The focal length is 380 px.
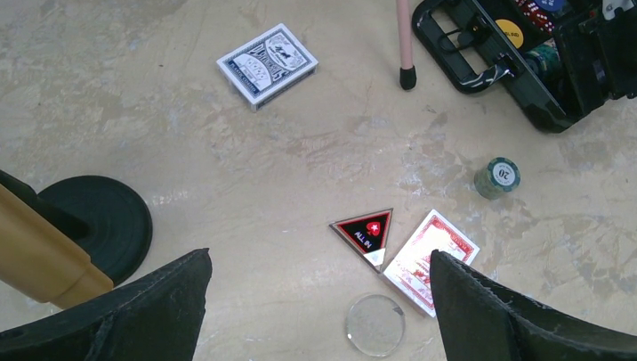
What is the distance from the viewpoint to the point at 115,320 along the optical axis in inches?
3.29

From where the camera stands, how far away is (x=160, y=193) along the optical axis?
38.1 centimetres

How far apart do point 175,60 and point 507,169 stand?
0.38 meters

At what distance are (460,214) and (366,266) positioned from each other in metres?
0.12

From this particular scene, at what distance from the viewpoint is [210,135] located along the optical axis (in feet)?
1.34

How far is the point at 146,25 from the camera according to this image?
0.44 meters

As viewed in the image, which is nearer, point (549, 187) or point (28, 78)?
point (28, 78)

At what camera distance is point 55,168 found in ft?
1.23

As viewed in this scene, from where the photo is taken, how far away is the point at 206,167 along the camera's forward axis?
39.6 centimetres

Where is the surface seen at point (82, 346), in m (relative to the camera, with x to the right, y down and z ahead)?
(-0.044, 0.031, 0.072)

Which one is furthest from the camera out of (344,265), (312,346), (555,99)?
(555,99)

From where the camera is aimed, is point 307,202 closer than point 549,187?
Yes

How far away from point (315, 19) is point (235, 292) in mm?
333

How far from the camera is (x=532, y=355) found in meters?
0.07

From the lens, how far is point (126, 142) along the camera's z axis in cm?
39.4

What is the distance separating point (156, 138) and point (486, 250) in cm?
36.9

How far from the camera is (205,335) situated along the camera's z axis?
0.34 meters

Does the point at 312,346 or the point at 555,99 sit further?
the point at 555,99

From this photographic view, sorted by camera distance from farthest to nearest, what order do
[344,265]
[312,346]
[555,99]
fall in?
[555,99] > [344,265] > [312,346]

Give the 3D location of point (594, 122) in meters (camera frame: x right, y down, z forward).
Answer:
(0.367, -0.077, 0.485)

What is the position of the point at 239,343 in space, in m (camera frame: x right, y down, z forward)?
(-0.071, 0.148, 0.345)

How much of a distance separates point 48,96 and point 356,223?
1.097 feet

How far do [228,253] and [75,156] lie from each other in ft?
0.58
